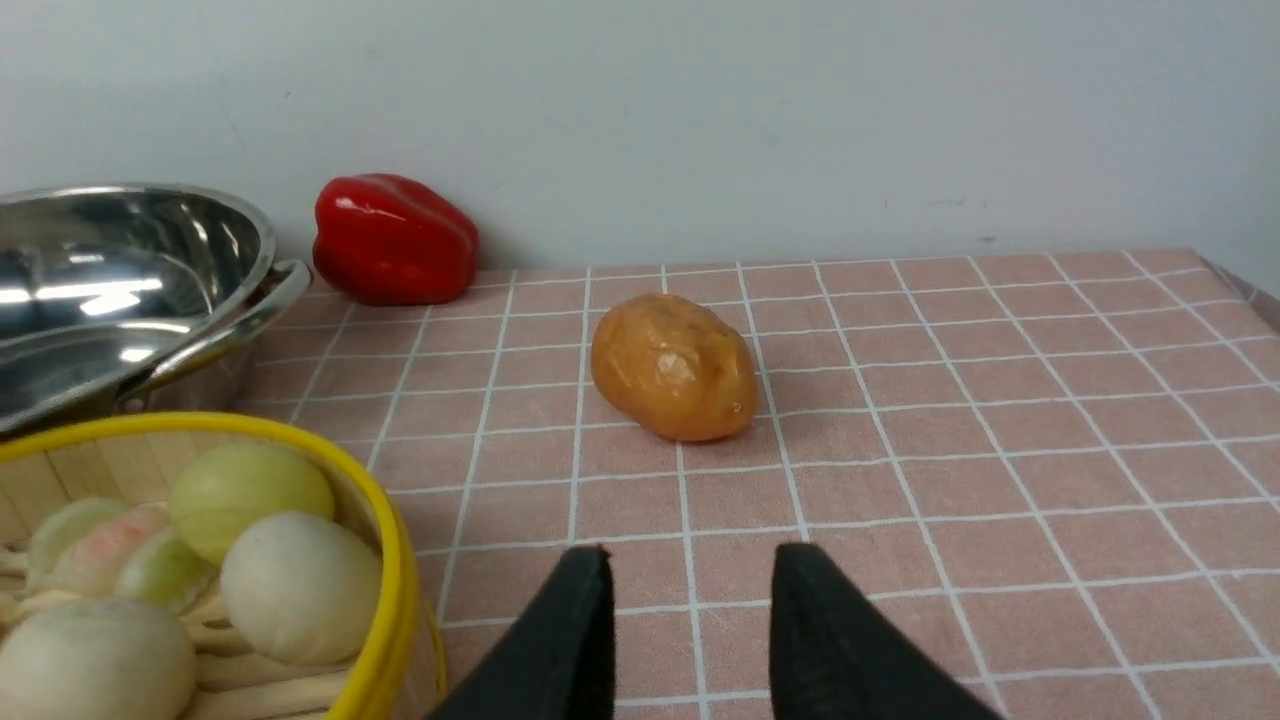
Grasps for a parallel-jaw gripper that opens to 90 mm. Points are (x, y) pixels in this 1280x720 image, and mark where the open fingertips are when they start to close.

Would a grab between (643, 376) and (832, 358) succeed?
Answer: No

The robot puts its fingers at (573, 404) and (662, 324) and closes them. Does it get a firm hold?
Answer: Yes

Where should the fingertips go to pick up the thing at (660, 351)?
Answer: [[574, 382], [765, 364]]

